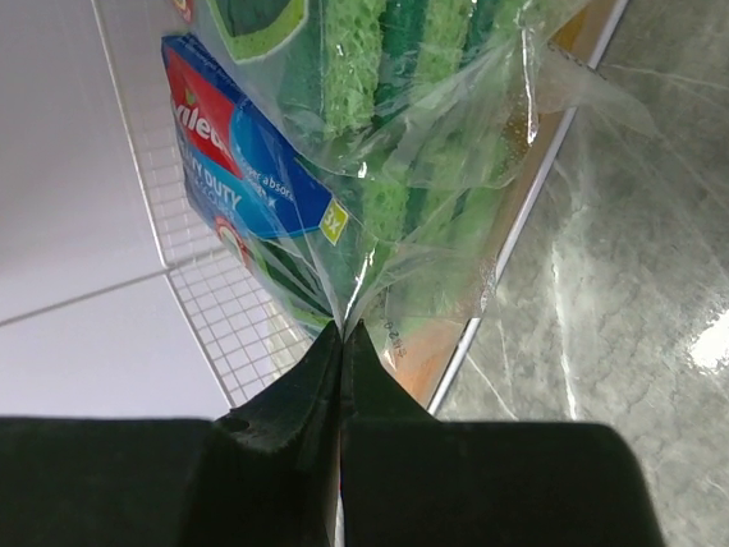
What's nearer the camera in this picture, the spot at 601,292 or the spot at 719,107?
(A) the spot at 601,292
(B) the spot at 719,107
B

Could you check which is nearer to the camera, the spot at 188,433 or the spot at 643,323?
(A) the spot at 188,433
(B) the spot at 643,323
A

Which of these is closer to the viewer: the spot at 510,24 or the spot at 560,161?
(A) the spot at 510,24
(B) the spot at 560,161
A

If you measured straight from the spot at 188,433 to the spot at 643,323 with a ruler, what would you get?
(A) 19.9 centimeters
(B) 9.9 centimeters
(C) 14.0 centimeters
C

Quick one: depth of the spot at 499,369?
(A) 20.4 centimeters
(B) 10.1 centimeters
A

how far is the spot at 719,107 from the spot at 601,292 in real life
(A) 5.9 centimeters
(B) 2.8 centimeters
A

